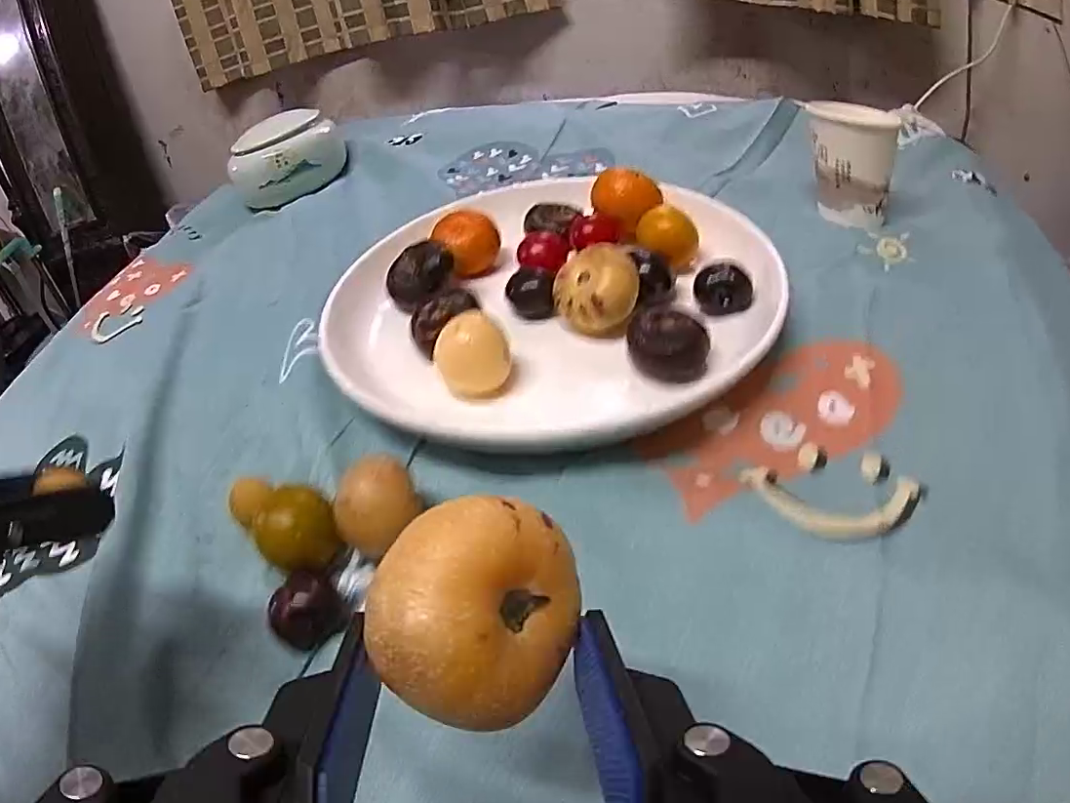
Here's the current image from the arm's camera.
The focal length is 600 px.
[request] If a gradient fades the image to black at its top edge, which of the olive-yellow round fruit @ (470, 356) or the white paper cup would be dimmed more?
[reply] the white paper cup
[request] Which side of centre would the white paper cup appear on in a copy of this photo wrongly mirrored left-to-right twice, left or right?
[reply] right
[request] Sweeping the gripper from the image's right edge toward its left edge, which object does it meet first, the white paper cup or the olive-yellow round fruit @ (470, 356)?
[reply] the white paper cup
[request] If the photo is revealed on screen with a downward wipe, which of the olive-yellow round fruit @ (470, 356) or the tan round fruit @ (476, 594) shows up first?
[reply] the olive-yellow round fruit
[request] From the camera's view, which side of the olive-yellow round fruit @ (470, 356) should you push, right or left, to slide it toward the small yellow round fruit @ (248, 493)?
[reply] right
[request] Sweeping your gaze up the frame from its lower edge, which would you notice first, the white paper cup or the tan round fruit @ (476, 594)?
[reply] the tan round fruit
